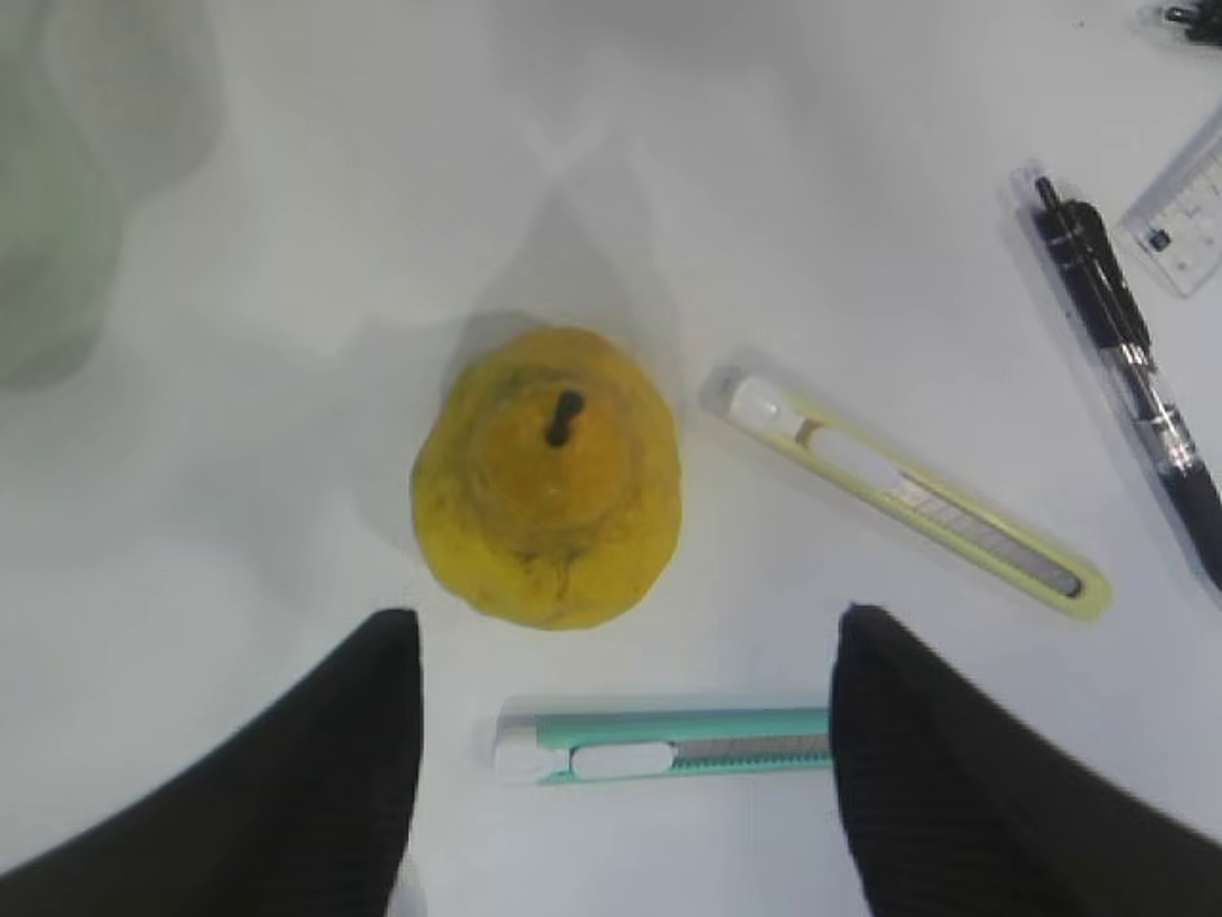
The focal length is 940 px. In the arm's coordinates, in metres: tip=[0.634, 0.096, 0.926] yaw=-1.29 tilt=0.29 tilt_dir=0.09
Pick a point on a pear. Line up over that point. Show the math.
Pear: pixel (548, 480)
Going straight down, the gripper lands at: (603, 539)
Error right in the image ≈ -0.011 m
Error up in the image ≈ 0.016 m
Image right, in the arm's axes = (cos(yaw), sin(yaw)) = (cos(-1.29), sin(-1.29)) = (0.277, -0.961)
Image up, in the arm's axes = (-sin(yaw), cos(yaw)) = (0.961, 0.277)
Move = error right × image right + error up × image up = -0.011 × (0.277, -0.961) + 0.016 × (0.961, 0.277) = (0.012, 0.015) m
Target = tip + move = (0.634, 0.096) + (0.012, 0.015) = (0.646, 0.111) m
Length of the move = √(0.012² + 0.015²) = 0.019 m
Lined up before the move (within 0.02 m)? 0.019 < 0.02, so yes
